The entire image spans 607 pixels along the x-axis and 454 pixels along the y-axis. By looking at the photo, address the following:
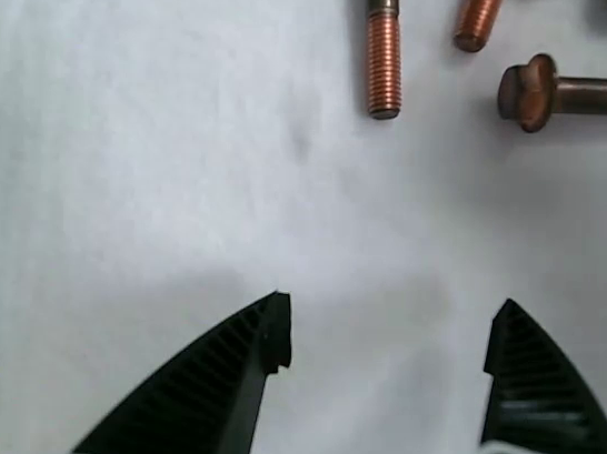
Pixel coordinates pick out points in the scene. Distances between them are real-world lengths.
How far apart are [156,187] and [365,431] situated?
0.294 feet

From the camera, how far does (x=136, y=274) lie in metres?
0.144

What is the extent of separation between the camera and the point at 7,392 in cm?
14.3

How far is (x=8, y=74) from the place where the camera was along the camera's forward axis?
0.161 meters

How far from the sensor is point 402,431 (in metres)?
0.129

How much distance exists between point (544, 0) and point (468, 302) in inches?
3.62

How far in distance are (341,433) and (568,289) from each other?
7.1cm

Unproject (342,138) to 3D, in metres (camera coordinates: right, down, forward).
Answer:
(0.012, -0.026, 0.147)

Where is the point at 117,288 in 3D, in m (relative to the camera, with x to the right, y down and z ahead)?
(-0.053, 0.017, 0.144)

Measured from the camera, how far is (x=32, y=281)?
0.147 metres

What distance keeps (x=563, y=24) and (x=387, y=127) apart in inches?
2.34

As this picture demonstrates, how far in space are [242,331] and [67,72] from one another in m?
0.102

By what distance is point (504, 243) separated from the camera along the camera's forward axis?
0.447ft

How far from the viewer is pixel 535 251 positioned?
13.5 cm

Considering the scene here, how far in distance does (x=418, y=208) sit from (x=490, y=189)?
0.80 inches

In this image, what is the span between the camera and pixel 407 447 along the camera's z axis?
12.8cm

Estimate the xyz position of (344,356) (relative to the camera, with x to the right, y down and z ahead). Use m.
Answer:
(0.011, 0.035, 0.134)

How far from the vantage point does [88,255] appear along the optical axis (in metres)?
0.146
